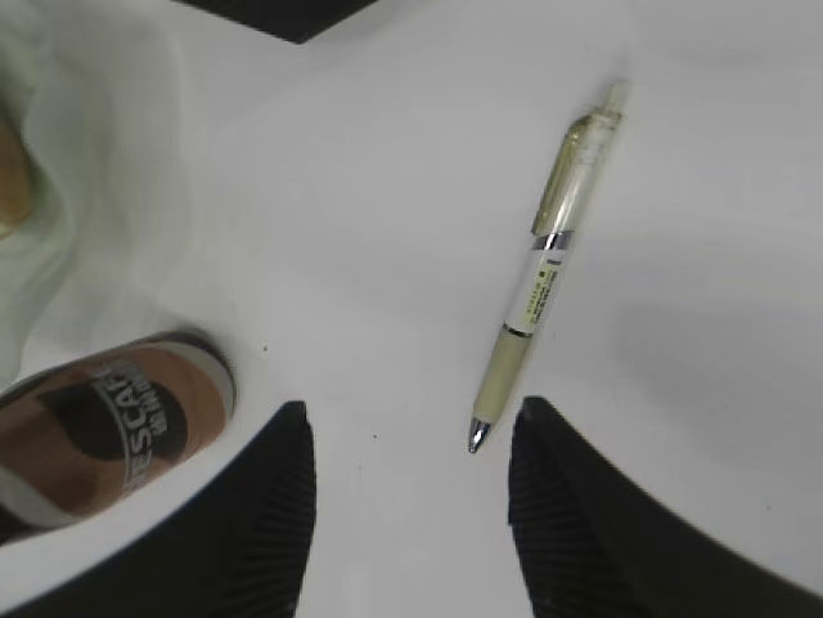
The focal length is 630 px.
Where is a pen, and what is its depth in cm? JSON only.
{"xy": [545, 263], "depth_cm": 22.7}
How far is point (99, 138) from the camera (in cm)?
30.7
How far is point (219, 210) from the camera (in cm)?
28.8
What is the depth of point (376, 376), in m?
0.270
